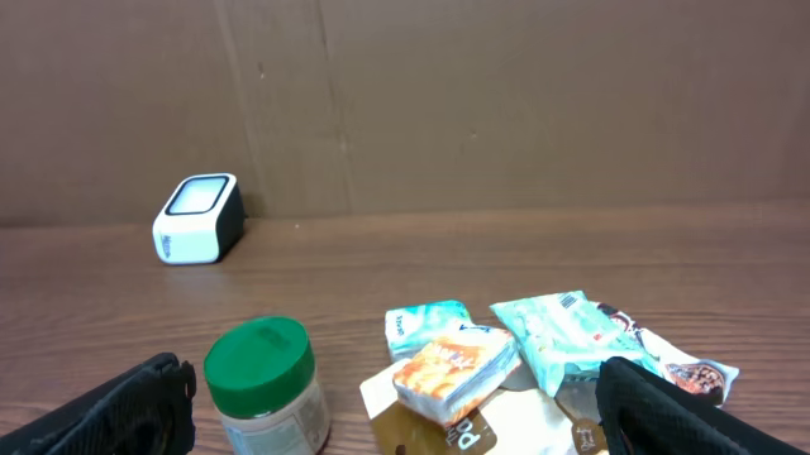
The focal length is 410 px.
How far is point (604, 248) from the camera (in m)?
0.491
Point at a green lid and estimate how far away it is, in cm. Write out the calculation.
Pixel: (260, 359)
Opposite edges: (206, 381), (311, 352)
Apparent span = √((311 − 206)² + (381 − 352)²) = 109 px
Physical span ≈ 6.2 cm
Distance from the camera = focal length × physical span ÷ apparent span = 410 × 6.2 ÷ 109 = 23.3 cm
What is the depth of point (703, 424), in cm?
6.4
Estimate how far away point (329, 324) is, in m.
0.409
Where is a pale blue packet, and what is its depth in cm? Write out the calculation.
Pixel: (418, 322)
Opposite edges: (386, 337), (468, 313)
Apparent span = √((468 − 386)² + (337 − 313)²) = 85 px
Physical span ≈ 7.3 cm
Distance from the camera = focal length × physical span ÷ apparent span = 410 × 7.3 ÷ 85 = 35.2 cm
